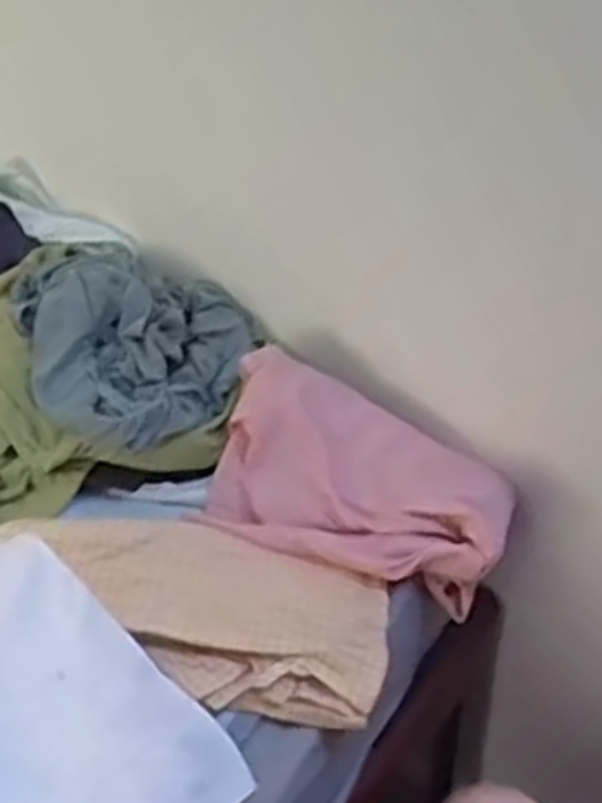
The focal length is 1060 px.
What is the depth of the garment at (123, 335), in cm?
98.2
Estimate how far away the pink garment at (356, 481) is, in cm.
90.2
